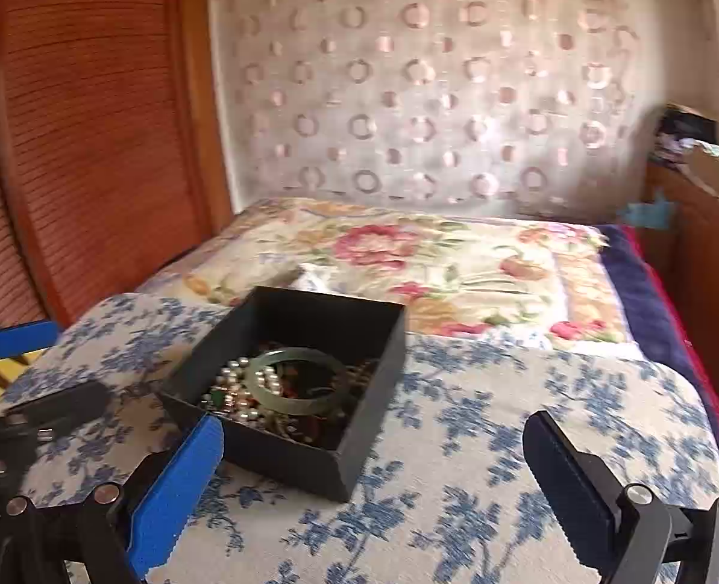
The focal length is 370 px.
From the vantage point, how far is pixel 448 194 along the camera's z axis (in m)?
1.993

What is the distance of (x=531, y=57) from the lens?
145.5cm

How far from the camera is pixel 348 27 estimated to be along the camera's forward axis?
162.3cm

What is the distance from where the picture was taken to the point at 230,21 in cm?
171.1

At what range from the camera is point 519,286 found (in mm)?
897

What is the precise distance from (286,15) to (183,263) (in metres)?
1.605

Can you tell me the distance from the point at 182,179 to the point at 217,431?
1.319m

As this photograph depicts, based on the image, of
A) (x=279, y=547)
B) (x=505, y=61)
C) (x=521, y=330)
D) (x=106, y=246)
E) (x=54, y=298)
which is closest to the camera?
(x=279, y=547)

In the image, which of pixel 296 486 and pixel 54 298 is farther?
pixel 54 298

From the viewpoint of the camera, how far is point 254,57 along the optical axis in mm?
1817

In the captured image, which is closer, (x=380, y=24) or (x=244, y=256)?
(x=244, y=256)

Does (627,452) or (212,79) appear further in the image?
(212,79)

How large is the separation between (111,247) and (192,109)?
1.958ft

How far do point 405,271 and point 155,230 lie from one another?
0.825 m

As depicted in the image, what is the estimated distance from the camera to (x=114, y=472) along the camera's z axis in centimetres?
20.6

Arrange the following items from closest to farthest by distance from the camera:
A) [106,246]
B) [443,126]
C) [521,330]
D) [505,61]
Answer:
[521,330] < [106,246] < [505,61] < [443,126]

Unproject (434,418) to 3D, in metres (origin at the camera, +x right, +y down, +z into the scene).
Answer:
(0.051, 0.086, 0.239)

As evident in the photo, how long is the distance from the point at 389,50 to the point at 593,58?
1076 mm

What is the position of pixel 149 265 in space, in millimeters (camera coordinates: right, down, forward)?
(-691, -94, 1081)

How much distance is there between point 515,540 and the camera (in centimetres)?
15.6

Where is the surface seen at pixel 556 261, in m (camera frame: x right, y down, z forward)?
(0.588, -0.098, 1.000)

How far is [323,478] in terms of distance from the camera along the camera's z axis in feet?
0.582

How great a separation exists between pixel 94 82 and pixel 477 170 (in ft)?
5.916
